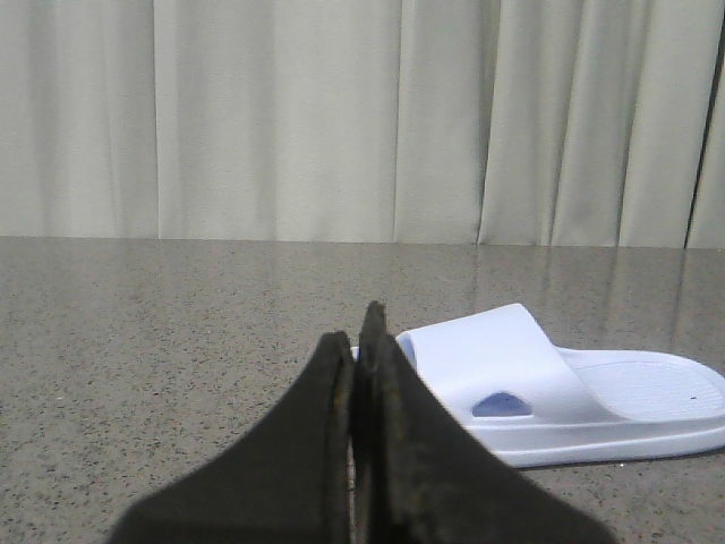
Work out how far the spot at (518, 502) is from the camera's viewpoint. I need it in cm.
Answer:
6.3 cm
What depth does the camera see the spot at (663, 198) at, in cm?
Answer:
77.3 cm
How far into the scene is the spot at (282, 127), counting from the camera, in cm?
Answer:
73.0 cm
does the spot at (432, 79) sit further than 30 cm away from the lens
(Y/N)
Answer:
Y
